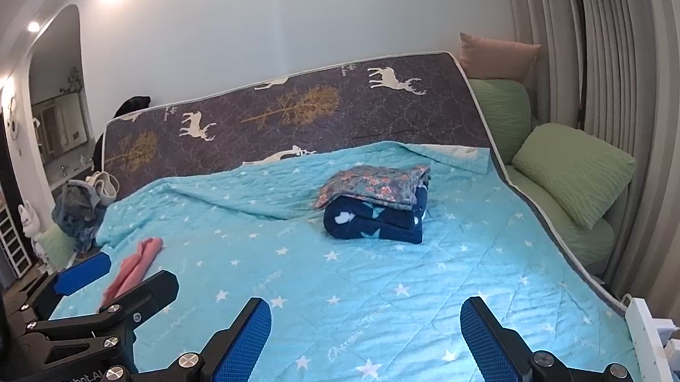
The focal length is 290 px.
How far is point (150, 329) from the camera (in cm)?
36.2
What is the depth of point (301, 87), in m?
1.178
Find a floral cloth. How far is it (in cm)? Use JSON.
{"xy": [388, 187], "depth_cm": 55.5}
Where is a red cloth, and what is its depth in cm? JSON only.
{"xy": [134, 267], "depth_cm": 54.5}
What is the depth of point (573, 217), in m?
0.721
